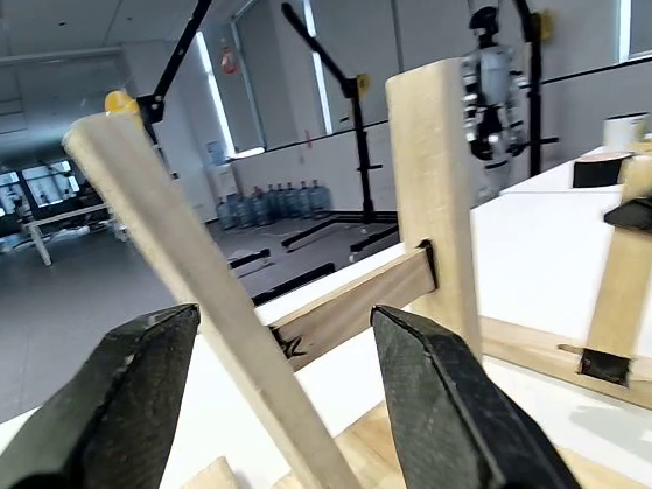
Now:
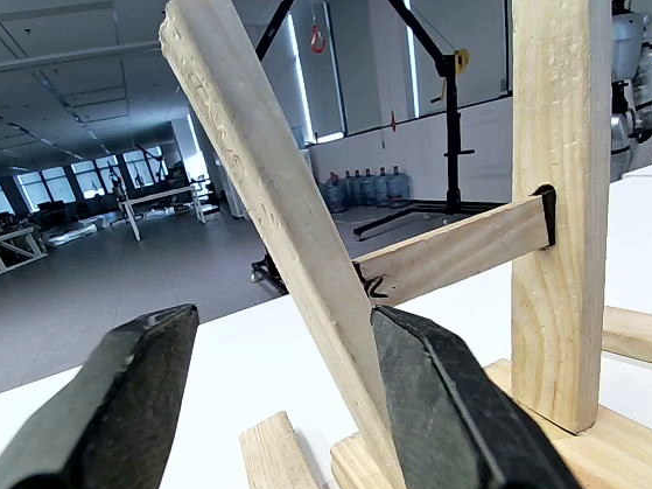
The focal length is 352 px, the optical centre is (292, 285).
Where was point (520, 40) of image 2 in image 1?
[397, 119]
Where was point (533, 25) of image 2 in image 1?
[406, 108]
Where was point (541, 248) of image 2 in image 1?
[429, 291]
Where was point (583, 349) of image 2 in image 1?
hidden
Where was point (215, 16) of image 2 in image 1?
[121, 135]
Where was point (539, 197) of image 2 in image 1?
[422, 251]
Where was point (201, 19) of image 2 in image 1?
[106, 138]
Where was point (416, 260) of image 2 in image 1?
[328, 318]
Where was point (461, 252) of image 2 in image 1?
[365, 305]
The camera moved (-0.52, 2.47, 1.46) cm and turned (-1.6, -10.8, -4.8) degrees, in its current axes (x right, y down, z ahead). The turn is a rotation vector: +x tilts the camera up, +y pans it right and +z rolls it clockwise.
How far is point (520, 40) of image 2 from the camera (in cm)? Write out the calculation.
Match in image 1: (397, 119)
Lens distortion: small
Corrected for the turn = (397, 119) rotated by (1.6, 10.8, 4.8) degrees = (493, 105)
Parallax in y = 105 − 40 = 65 px
Pixels from centre = 105 − 285 = -180 px
Depth = (focal length × move down − pixels from centre × move ahead) ÷ parallax = (352 × 2.47 − (-180) × 1.46) ÷ 65 = (869.44 − (-262.8)) ÷ 65 = 1132.24 ÷ 65 = 17.4 cm
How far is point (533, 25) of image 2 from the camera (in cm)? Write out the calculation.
Match in image 1: (406, 108)
Lens distortion: small
Corrected for the turn = (406, 108) rotated by (1.6, 10.8, 4.8) degrees = (505, 93)
Parallax in y = 93 − 25 = 68 px
Pixels from centre = 93 − 285 = -192 px
Depth = (focal length × move down − pixels from centre × move ahead) ÷ parallax = (352 × 2.47 − (-192) × 1.46) ÷ 68 = (869.44 − (-280.32)) ÷ 68 = 1149.76 ÷ 68 = 16.9 cm
